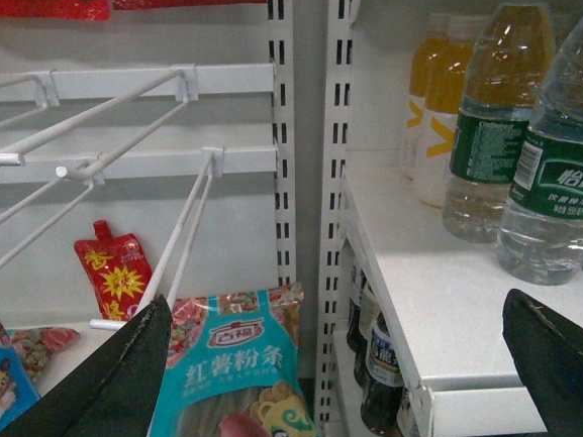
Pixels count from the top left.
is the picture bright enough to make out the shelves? yes, it's well lit and the shelves are easy to see.
How far away does point (526, 195) sit from the point where this was shot? It's about 11.5 in away.
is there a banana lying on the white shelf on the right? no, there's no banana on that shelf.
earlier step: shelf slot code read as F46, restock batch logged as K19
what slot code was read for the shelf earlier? the shelf slot code was F46.
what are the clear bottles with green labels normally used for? they're normally used for holding drinking water.
